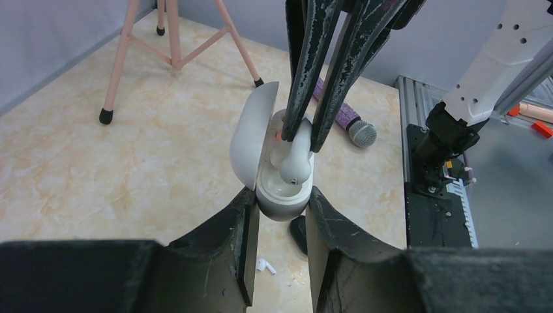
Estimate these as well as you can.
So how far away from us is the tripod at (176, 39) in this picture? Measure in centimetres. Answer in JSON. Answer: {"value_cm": 54.1}
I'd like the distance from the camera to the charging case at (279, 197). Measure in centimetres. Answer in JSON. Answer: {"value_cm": 11.4}
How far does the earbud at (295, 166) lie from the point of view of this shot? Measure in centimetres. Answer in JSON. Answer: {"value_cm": 11.1}
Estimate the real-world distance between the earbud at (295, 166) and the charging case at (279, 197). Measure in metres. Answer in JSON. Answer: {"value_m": 0.015}
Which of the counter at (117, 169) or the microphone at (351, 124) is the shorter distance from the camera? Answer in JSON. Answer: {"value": "counter"}
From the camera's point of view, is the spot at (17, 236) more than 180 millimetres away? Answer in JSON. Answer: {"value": true}
